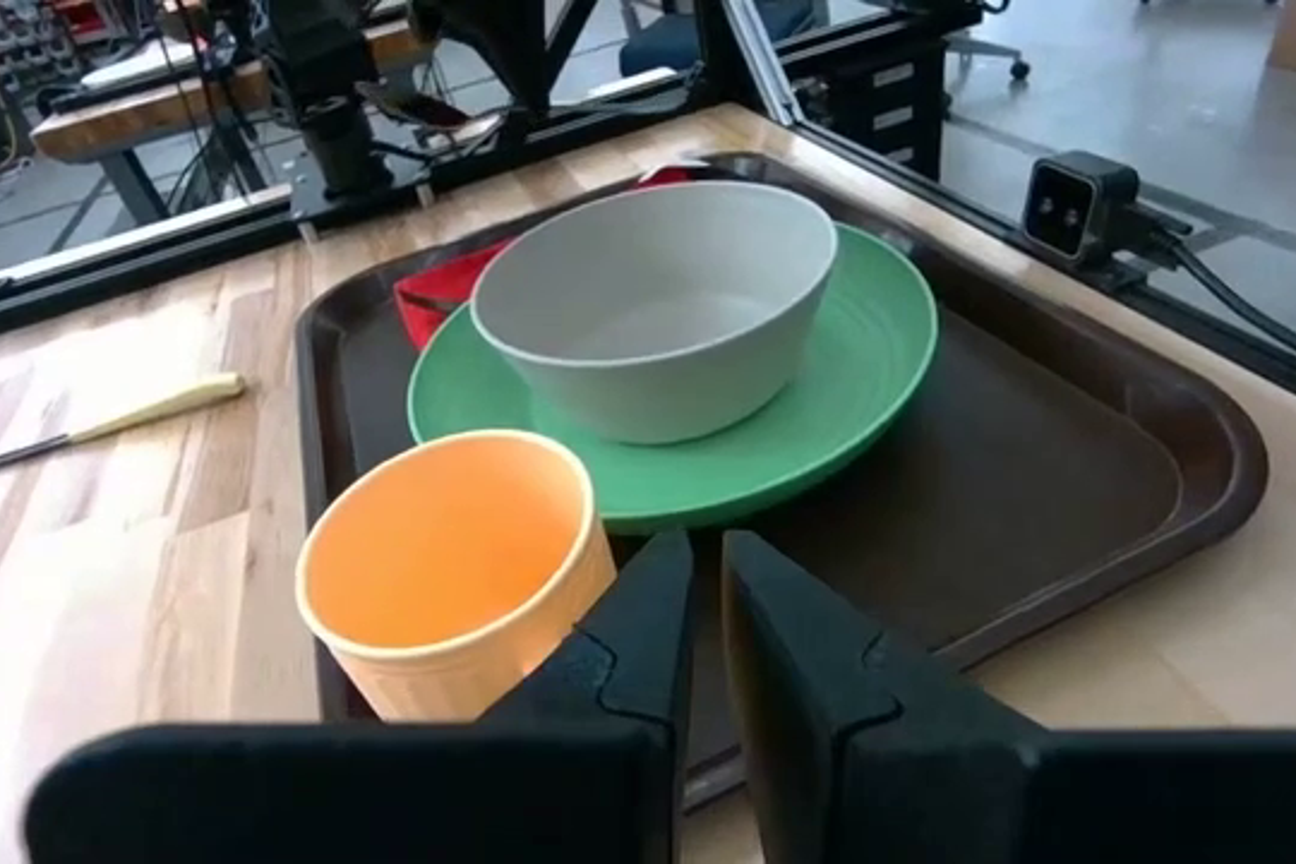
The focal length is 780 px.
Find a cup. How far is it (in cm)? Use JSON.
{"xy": [454, 562], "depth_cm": 26.6}
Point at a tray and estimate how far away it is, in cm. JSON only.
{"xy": [1062, 469], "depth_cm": 31.3}
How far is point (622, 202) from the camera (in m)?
0.42
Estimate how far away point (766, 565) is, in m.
0.09
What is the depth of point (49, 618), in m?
0.37
